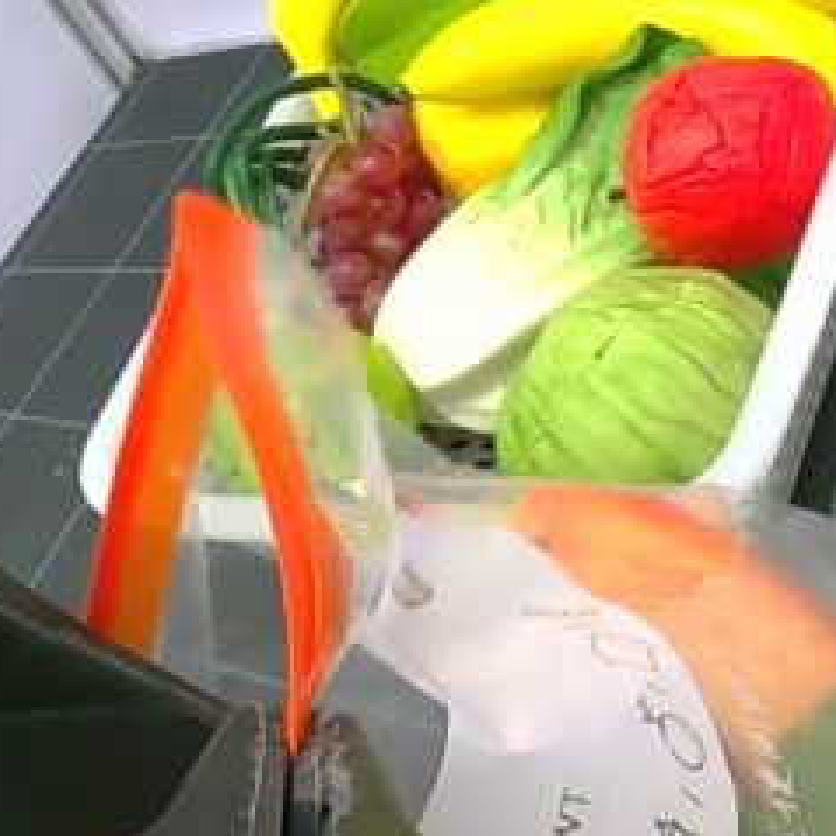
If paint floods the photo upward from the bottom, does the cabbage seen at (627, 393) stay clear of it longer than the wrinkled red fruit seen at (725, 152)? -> no
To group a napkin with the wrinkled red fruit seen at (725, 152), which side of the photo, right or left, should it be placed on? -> right
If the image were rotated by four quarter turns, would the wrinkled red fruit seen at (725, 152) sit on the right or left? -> right
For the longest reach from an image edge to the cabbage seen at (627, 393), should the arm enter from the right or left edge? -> left
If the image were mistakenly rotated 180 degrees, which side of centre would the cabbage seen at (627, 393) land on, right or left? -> left
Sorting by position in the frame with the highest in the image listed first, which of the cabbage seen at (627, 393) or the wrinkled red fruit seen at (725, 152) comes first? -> the wrinkled red fruit
